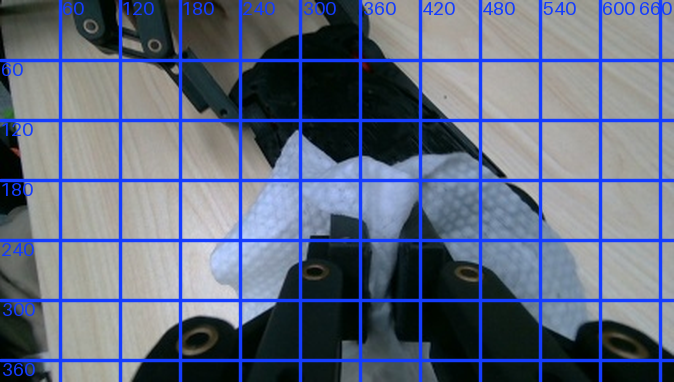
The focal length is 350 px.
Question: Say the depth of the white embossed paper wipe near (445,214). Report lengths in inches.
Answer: 3.8

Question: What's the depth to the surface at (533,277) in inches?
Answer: 3.6

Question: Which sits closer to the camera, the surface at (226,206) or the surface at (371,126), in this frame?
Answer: surface at (371,126)

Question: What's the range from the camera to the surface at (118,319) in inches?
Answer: 5.7

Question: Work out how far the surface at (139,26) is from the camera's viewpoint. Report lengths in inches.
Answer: 5.3

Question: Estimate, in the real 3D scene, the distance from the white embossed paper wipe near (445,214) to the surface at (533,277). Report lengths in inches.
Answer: 1.1

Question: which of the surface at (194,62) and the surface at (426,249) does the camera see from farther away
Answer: surface at (194,62)

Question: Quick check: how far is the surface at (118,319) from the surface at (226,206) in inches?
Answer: 2.6

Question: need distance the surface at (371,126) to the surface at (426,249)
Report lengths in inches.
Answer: 2.8

